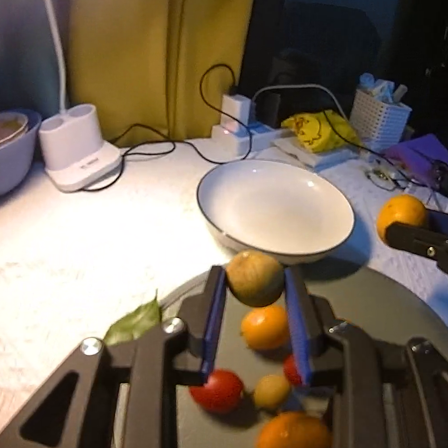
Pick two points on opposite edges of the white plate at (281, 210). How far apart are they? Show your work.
True size ≈ 16.8 cm
Opposite edges: (197, 190), (351, 231)
Size in the image = √((351 − 197)² + (231 − 190)²) = 159 px
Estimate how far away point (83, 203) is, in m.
0.274
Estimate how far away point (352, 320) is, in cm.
21.4
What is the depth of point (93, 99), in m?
0.322
